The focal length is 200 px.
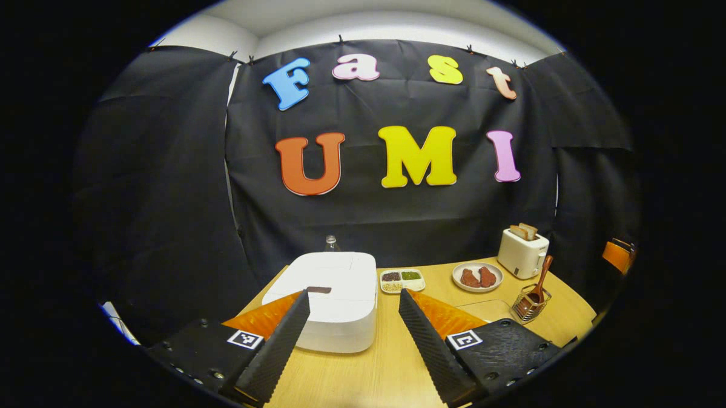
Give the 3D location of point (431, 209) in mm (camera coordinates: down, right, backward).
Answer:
(27, 303, -817)

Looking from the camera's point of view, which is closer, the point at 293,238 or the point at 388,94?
the point at 388,94

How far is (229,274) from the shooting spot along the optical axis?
720 mm

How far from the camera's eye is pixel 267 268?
0.878 meters

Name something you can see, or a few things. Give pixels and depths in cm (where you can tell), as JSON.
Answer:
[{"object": "toaster", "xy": [522, 252], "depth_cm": 47.9}, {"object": "white rice cooker", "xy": [333, 298], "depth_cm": 29.4}, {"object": "desk", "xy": [369, 376]}, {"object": "wooden spoon", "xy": [542, 279]}, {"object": "wire chopstick holder", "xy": [530, 304]}]

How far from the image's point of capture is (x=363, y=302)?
0.284m

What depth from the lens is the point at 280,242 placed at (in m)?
0.856

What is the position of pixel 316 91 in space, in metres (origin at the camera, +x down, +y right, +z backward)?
(-0.603, -0.213, -0.742)

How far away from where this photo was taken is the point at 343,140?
0.783 m

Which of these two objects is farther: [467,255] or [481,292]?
[467,255]

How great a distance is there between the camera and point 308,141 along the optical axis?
787 mm

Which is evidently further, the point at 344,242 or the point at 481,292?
the point at 344,242

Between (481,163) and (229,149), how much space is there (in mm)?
1211

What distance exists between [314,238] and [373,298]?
0.609 m

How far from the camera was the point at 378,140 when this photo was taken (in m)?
0.773

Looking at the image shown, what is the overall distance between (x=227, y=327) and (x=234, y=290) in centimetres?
98.0

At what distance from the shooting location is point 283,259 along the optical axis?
2.857ft

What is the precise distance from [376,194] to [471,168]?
46.2 centimetres
